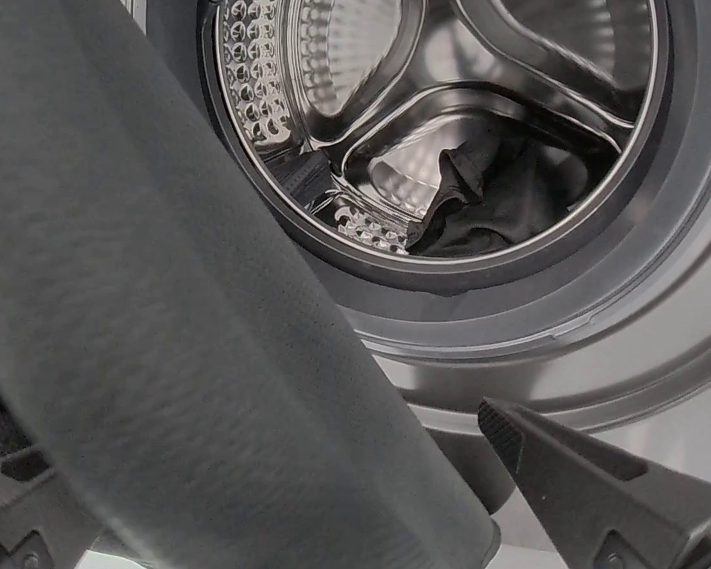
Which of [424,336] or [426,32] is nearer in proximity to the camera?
[424,336]

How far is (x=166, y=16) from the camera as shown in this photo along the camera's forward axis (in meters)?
0.15

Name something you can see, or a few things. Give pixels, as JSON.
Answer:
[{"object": "grey cloth", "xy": [123, 254]}]

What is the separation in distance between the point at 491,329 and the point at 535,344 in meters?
0.02

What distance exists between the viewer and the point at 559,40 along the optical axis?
10.33 inches

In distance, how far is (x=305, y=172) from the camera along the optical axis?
16.32 inches

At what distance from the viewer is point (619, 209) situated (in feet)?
0.46

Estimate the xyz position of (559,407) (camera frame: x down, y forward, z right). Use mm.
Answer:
(72, 173, 116)

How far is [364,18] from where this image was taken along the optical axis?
335mm

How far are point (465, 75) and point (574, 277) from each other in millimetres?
300

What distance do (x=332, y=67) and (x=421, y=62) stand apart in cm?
13.2

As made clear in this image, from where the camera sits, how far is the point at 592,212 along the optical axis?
0.531 ft

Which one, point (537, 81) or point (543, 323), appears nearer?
point (543, 323)

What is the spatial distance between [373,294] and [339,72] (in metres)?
0.34

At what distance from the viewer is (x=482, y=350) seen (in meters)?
0.17

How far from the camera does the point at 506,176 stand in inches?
10.41

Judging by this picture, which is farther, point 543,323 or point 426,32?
point 426,32

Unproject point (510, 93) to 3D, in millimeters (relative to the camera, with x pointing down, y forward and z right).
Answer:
(-204, 318, 178)
